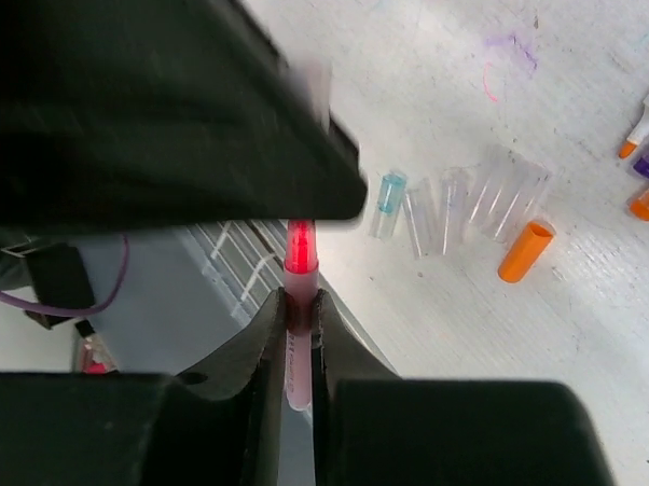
Comparing the pen at (301, 250) with the point at (455, 170), the nearer to the camera is the pen at (301, 250).
For the point at (199, 158) versus the point at (613, 361), the deeper object is the point at (613, 361).
The point at (94, 474) is at a depth of 3 cm.
The point at (478, 290) lies at roughly 23 cm from the camera.
The segment joining the pen at (301, 250) and the point at (94, 474) has a length of 10 cm.
